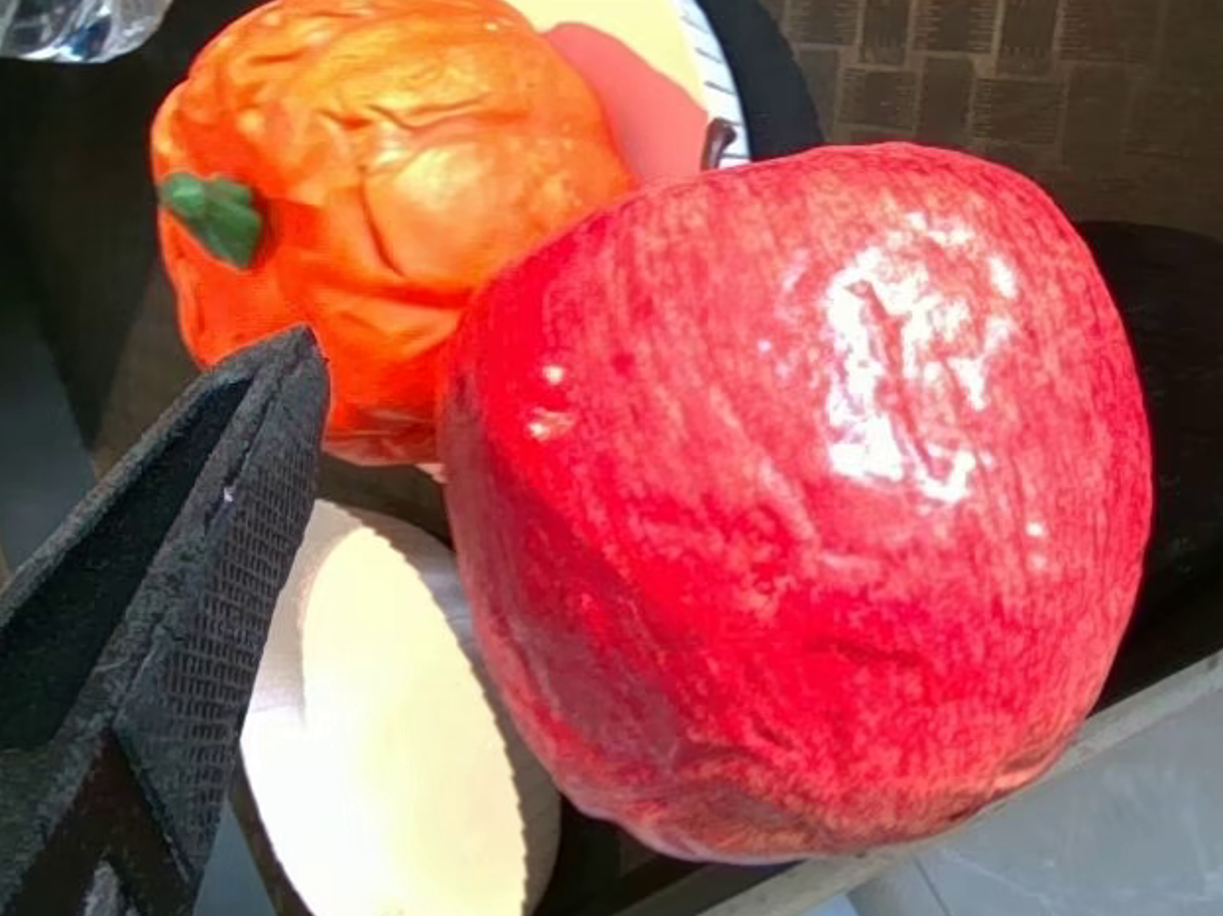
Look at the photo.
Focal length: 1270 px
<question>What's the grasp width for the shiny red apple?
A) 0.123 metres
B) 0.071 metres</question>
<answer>B) 0.071 metres</answer>
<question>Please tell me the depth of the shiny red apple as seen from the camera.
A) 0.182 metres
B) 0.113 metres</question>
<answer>B) 0.113 metres</answer>
